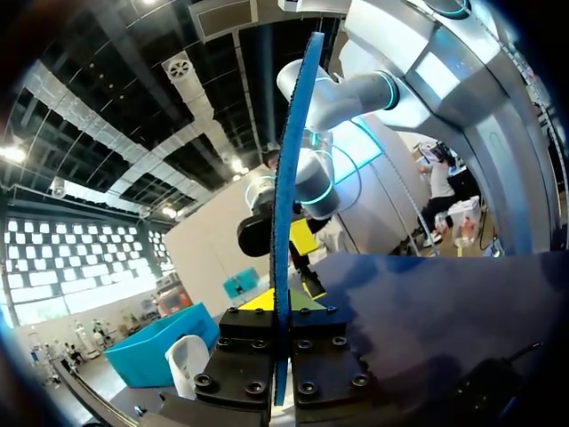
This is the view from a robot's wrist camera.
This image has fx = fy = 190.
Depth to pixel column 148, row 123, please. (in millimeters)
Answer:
The camera is 3503mm from pixel column 148, row 123.
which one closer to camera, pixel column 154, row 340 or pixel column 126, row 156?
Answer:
Pretty sure it's pixel column 154, row 340.
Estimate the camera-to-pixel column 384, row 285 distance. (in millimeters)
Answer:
Approximately 358mm.
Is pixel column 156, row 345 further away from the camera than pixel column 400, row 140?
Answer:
No
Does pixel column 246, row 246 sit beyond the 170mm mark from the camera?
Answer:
Yes
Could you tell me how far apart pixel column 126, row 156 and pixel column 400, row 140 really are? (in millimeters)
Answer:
About 6072mm.
